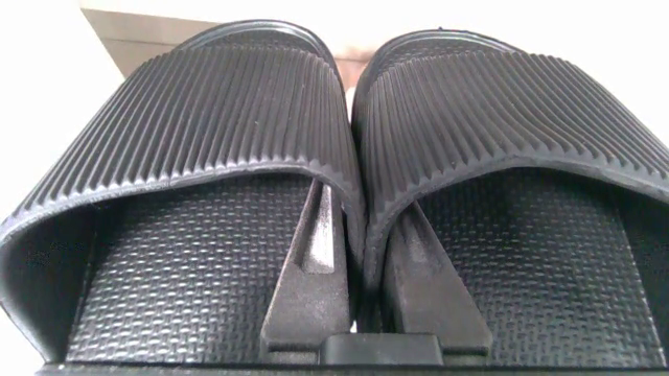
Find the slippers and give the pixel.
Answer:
[240, 115]

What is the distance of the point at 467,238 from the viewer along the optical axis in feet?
0.47
